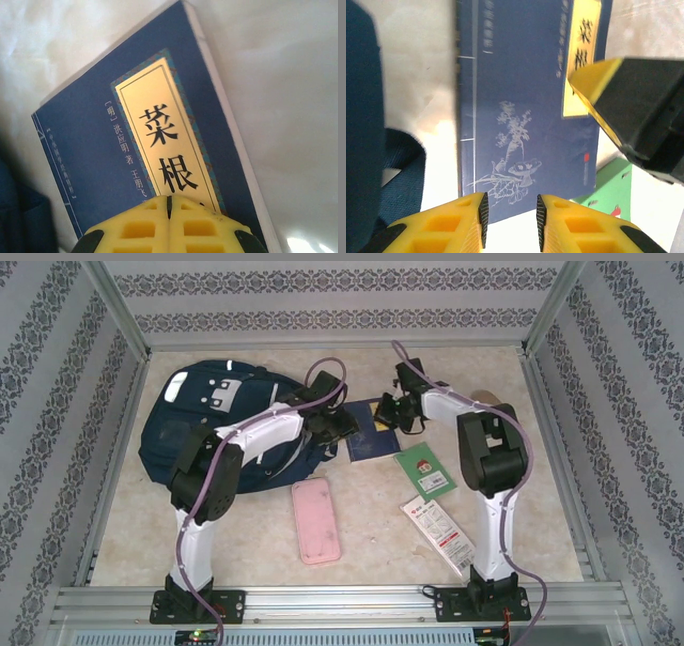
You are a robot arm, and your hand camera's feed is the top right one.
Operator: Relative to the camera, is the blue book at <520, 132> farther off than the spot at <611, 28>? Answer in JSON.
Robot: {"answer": false}
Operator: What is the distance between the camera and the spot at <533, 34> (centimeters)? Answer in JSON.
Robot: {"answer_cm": 14.0}
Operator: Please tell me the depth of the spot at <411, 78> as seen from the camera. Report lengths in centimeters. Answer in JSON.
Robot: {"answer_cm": 11.5}
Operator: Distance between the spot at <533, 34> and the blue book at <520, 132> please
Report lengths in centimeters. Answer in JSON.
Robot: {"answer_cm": 6.8}
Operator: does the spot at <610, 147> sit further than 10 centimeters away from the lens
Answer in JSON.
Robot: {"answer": true}
